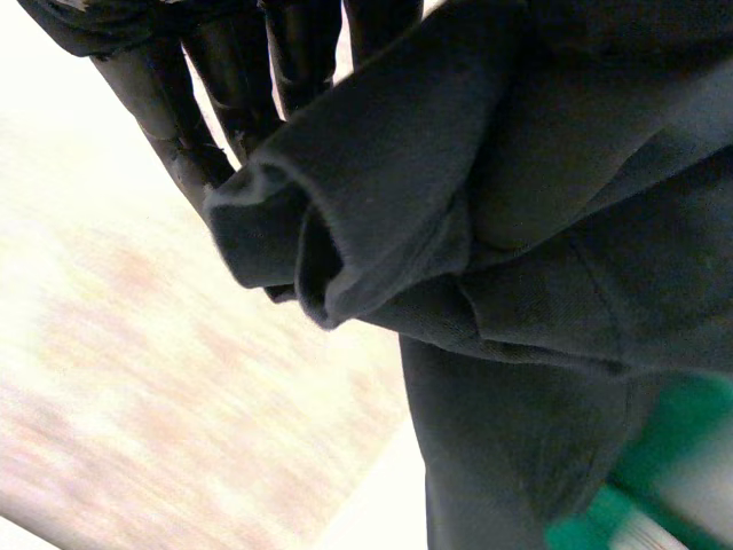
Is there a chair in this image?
no
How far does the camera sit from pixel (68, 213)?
approximately 53.4 centimetres
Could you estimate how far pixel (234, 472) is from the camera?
approximately 59.3 centimetres
